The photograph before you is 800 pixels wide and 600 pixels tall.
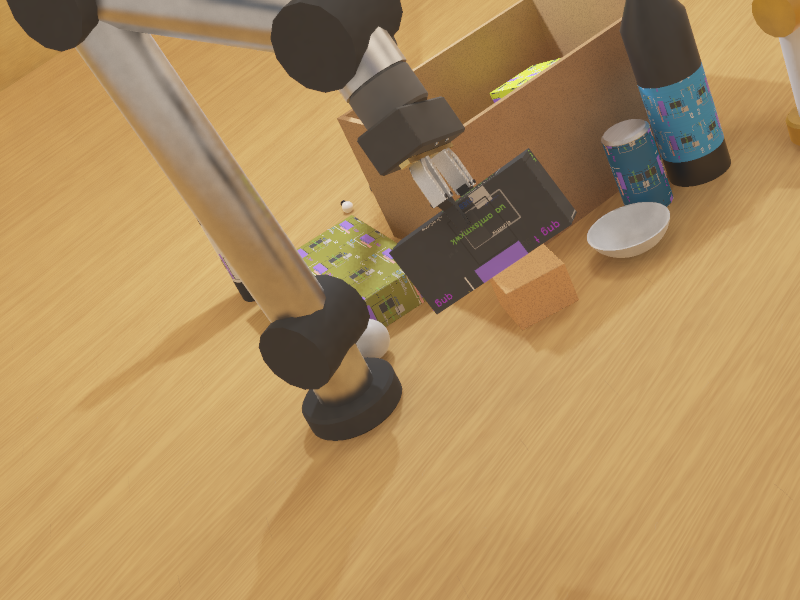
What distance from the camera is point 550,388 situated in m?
1.284

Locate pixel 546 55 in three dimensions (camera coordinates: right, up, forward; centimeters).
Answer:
(24.3, 40.6, 183.7)

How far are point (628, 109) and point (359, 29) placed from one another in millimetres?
614

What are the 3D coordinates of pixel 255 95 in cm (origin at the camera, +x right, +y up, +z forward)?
(-36.4, 51.5, 279.0)

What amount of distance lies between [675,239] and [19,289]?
1453mm

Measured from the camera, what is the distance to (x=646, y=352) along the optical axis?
1.266m

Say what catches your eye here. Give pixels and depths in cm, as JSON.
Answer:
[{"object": "can", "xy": [636, 163], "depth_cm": 146.5}]

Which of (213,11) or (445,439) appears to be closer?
(213,11)

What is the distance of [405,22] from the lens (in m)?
2.777

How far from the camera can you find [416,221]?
1667 millimetres

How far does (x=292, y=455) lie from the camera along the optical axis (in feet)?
4.557

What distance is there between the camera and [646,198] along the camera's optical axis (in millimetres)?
1491

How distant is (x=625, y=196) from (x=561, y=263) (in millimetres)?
185

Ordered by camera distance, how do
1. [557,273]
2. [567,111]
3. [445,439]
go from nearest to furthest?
[445,439] < [557,273] < [567,111]

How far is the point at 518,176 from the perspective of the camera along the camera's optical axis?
3.551 feet

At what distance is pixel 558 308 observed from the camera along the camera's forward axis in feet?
4.622

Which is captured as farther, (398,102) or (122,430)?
(122,430)

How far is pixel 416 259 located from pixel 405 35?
1.653 m
